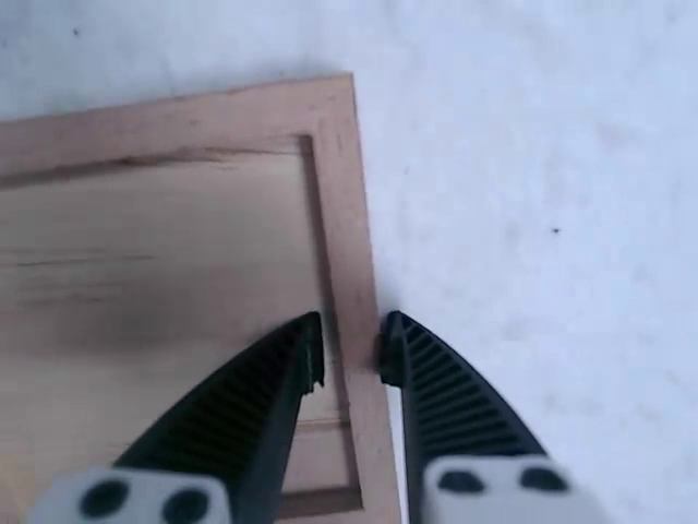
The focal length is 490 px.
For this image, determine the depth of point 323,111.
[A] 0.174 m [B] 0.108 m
B
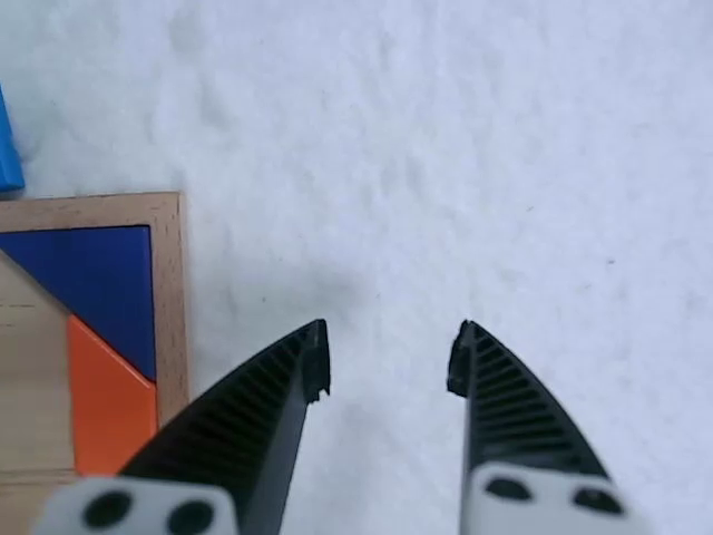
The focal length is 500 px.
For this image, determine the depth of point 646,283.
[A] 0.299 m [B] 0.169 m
B
